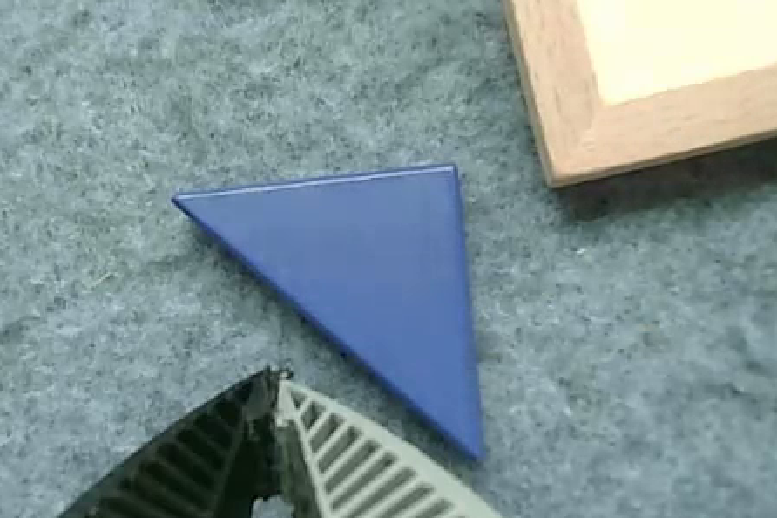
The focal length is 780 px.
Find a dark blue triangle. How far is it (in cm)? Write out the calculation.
Pixel: (371, 271)
Endpoints: (324, 332), (457, 176)
Size in pixels = √((457 - 324)² + (332 - 176)²) = 205 px
Actual size ≈ 3.2 cm
Distance from the camera = focal length · actual size / size in pixels = 780 · 3.2 / 205 = 12.2 cm
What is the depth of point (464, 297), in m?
0.121
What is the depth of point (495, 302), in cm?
12.8
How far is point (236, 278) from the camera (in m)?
0.135
